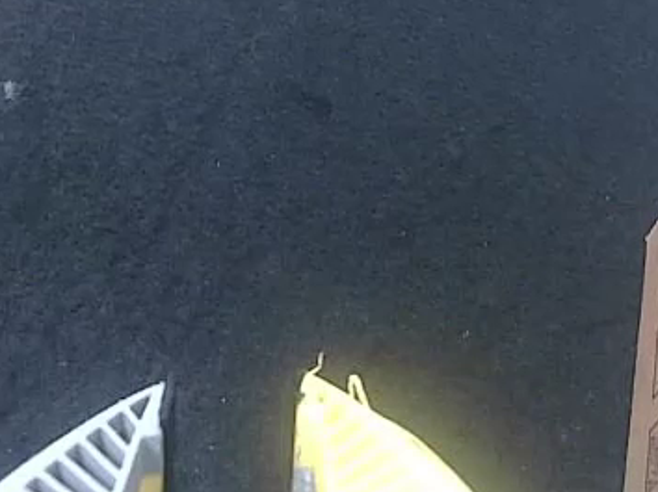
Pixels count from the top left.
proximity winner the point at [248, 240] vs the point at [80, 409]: point at [80, 409]
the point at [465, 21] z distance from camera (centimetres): 31.9
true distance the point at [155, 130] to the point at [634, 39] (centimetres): 18.1
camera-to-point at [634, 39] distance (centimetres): 32.3
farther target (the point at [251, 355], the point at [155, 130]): point at [155, 130]
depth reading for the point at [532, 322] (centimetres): 23.8
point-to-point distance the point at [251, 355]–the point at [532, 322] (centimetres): 7.8
